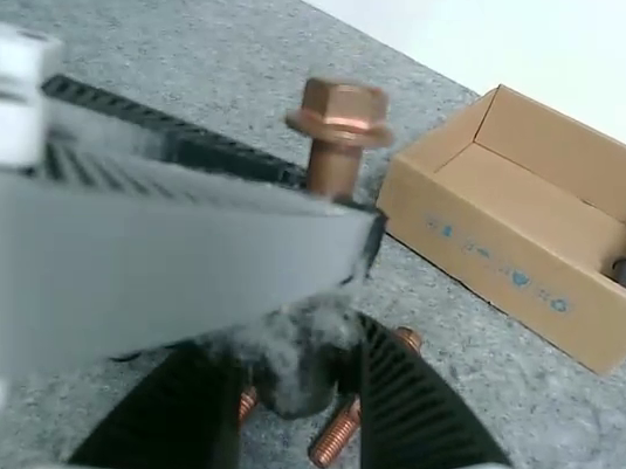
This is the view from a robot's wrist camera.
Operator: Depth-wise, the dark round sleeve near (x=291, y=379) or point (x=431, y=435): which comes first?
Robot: point (x=431, y=435)
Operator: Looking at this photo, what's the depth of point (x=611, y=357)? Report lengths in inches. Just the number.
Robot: 10.2
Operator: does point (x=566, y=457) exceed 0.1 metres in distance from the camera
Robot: Yes.
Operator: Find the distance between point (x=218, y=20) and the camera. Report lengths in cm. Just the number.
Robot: 50.8
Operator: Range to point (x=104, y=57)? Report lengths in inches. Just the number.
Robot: 16.4
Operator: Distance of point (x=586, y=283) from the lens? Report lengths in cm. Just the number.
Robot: 24.8
